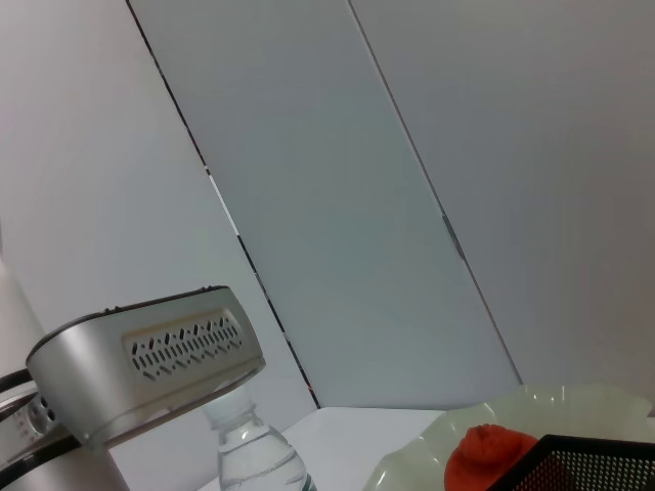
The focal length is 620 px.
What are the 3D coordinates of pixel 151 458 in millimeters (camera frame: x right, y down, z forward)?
(-244, 284, 837)

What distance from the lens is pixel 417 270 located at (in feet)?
2.200

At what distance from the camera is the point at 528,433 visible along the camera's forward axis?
498 millimetres

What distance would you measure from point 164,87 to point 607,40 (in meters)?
0.662

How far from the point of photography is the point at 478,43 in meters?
0.508

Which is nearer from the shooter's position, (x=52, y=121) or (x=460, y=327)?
(x=460, y=327)

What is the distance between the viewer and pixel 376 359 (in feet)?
2.611

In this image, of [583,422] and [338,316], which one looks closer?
[583,422]

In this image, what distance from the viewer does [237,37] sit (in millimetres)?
749

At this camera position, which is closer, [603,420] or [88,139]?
[603,420]

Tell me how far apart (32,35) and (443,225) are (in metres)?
0.617

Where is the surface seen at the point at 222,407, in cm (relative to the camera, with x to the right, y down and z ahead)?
(-7.4, 10.7, 41.2)

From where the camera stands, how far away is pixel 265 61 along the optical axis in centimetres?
72.7

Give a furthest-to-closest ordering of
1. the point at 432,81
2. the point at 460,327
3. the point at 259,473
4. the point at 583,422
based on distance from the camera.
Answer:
the point at 460,327, the point at 432,81, the point at 583,422, the point at 259,473

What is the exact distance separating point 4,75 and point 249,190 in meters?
0.347

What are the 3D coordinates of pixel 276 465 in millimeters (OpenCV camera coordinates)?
(-38, 145, 413)

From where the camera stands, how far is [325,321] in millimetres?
850

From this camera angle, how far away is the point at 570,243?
0.516m

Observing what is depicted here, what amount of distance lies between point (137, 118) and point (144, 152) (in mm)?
51

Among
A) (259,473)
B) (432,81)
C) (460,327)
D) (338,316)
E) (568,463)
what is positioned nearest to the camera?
(568,463)

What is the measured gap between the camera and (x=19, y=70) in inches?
32.45

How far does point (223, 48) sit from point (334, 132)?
207mm
